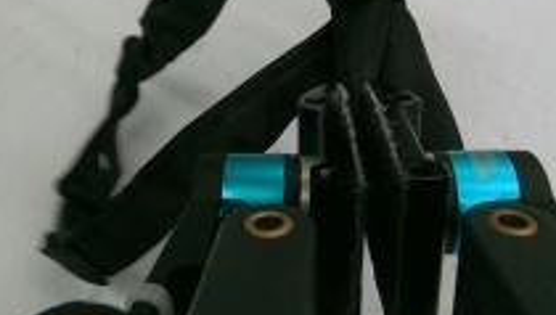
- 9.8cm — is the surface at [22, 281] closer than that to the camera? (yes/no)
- No
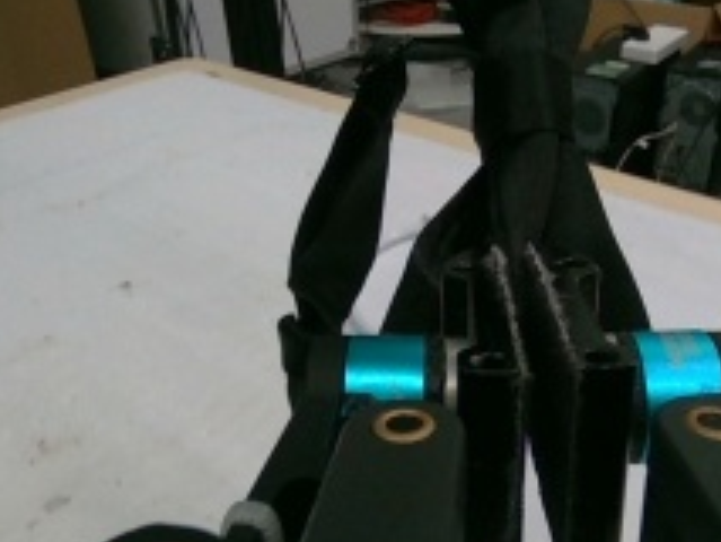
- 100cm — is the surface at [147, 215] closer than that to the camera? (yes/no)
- Yes
